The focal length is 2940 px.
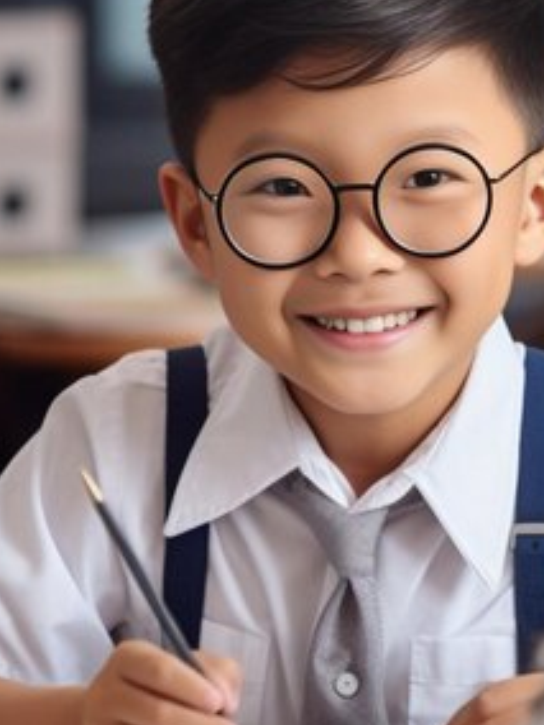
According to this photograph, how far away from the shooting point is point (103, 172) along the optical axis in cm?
705

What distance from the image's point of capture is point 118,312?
12.0 ft

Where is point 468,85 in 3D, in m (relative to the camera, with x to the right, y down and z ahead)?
(0.10, -0.13, 1.43)

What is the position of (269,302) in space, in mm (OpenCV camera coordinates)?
(-1, -29, 1427)

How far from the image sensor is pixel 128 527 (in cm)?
158

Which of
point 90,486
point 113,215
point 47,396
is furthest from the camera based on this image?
point 113,215

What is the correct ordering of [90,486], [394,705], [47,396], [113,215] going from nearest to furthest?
[90,486]
[394,705]
[47,396]
[113,215]

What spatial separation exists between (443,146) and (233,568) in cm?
29

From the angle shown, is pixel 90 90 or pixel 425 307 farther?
pixel 90 90

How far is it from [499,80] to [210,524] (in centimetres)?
29

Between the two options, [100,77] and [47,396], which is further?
[100,77]

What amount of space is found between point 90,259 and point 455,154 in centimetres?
298

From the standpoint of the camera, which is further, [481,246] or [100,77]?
[100,77]

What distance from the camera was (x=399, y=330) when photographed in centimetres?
144

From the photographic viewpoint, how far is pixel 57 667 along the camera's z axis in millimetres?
1538

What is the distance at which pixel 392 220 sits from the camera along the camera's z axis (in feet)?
4.58

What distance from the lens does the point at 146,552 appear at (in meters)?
1.58

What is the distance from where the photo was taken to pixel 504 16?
1468 millimetres

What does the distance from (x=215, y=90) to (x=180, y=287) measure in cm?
249

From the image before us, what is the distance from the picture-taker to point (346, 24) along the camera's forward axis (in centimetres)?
141

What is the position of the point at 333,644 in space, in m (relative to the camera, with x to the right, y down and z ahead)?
(0.03, 0.15, 1.52)

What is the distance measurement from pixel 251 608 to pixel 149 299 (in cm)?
223

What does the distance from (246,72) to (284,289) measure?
0.11 m
